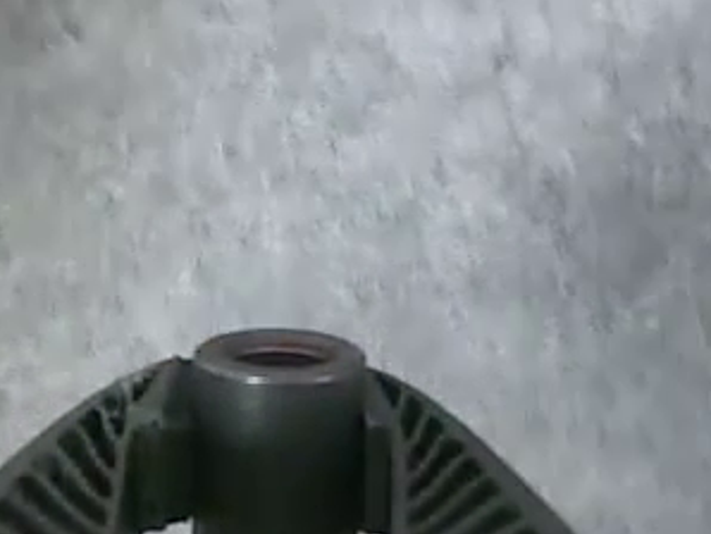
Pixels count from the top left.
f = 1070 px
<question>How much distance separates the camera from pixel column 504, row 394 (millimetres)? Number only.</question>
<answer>249</answer>
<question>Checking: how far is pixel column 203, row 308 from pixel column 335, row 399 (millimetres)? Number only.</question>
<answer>151</answer>
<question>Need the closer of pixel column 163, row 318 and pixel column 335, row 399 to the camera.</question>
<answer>pixel column 335, row 399</answer>
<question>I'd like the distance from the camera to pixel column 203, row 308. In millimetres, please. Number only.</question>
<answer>265</answer>
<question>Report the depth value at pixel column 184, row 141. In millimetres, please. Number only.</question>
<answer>277</answer>
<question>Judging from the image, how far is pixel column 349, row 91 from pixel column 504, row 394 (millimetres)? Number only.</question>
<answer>85</answer>
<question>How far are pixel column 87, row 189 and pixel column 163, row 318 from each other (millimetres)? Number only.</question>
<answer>41</answer>
